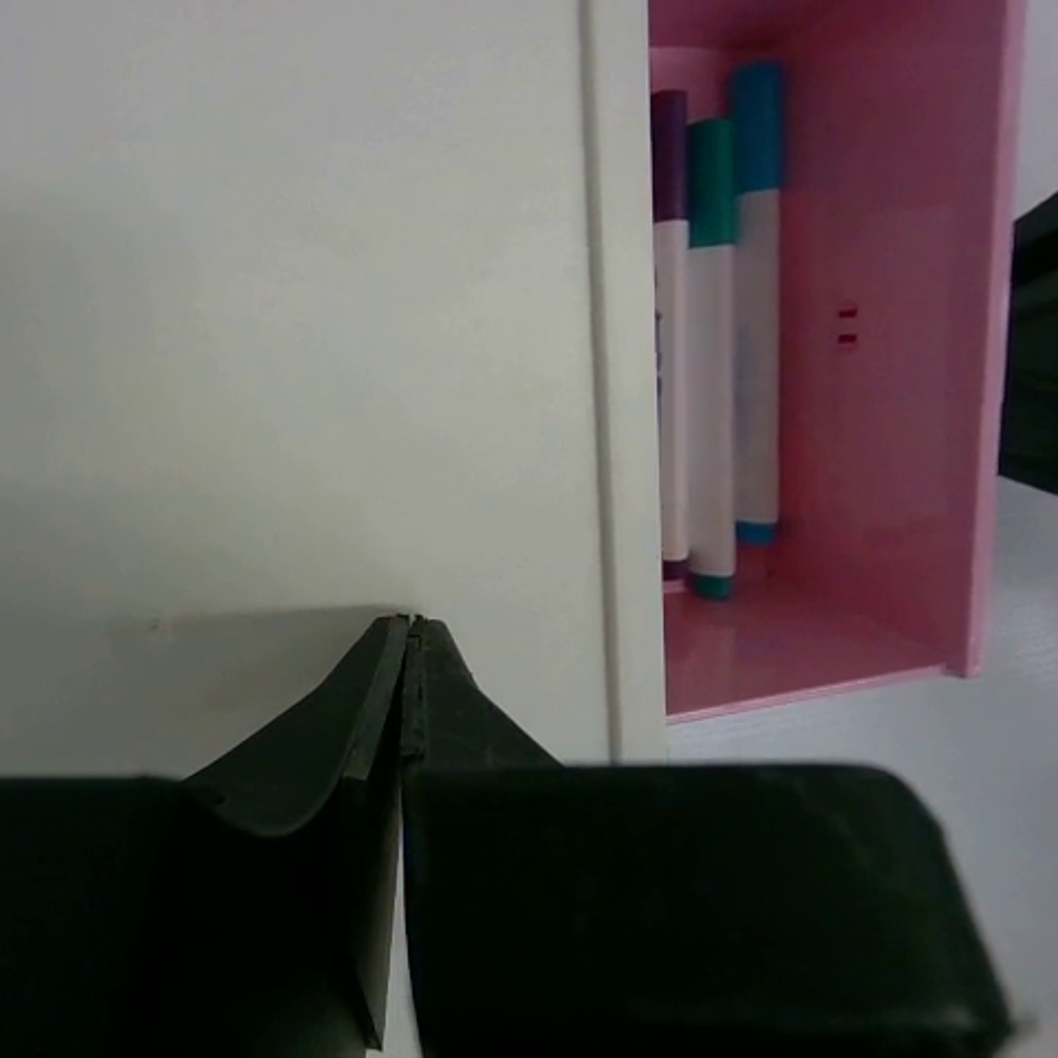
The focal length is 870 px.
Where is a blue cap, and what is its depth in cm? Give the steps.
Position in the image: (754, 87)
Endpoints: (757, 62), (757, 190)
Size in pixels = 190 - 62 = 128 px
Real size ≈ 2.9 cm
Depth = focal length · real size / size in pixels = 870 · 2.9 / 128 = 19.7 cm
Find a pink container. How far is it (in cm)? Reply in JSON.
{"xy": [867, 594], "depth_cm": 20.2}
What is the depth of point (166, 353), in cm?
13.2
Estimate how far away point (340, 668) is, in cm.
11.5
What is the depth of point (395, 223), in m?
0.136
